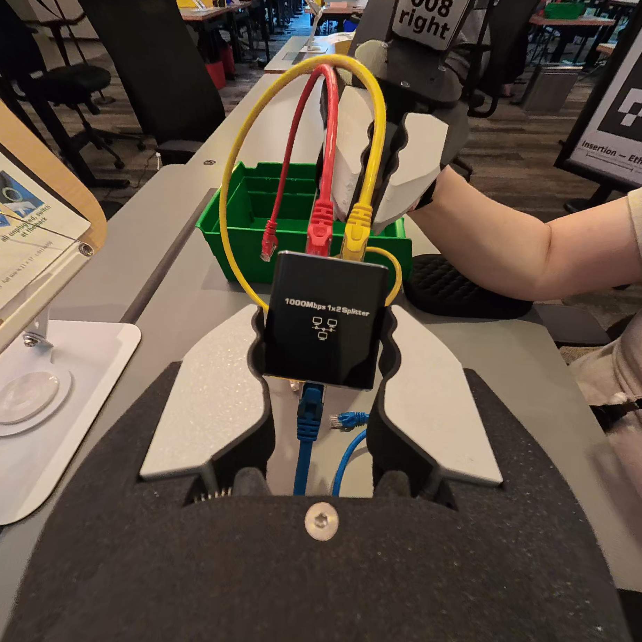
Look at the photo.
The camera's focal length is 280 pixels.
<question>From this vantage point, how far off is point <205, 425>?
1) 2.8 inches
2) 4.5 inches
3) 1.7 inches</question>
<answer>1</answer>
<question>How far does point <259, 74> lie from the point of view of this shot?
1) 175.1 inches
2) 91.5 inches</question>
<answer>1</answer>
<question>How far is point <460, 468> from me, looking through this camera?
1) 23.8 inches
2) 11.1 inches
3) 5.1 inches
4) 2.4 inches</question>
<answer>4</answer>
